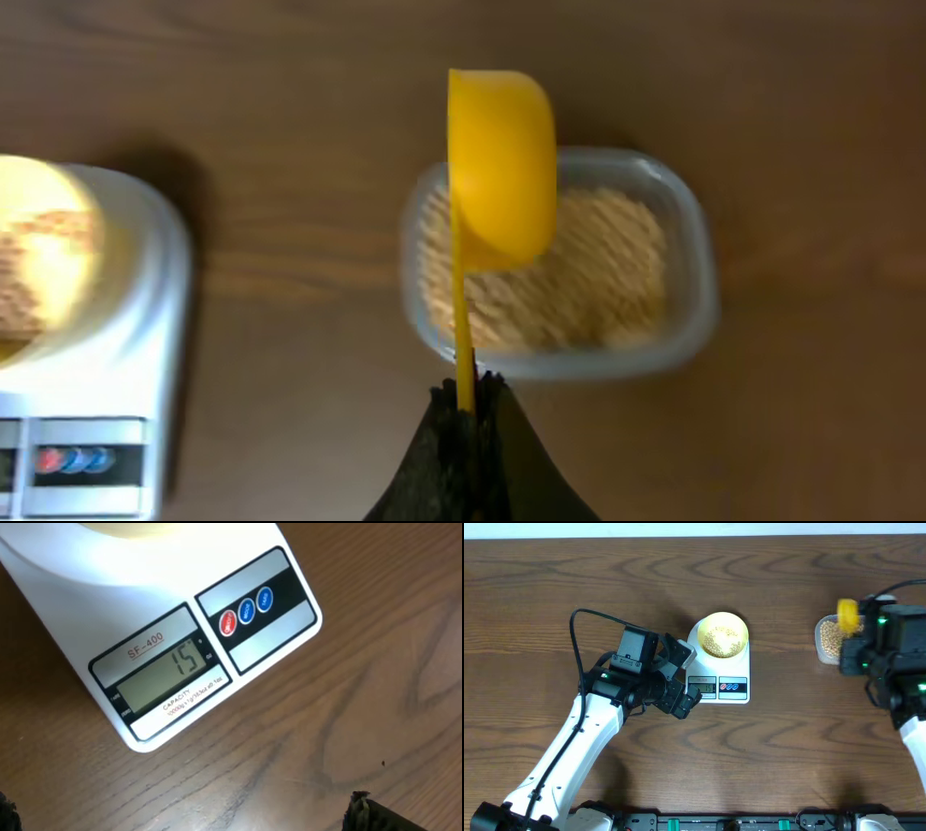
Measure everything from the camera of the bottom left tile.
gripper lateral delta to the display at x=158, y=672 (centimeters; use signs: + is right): -1.4
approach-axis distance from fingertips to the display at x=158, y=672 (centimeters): 11.4
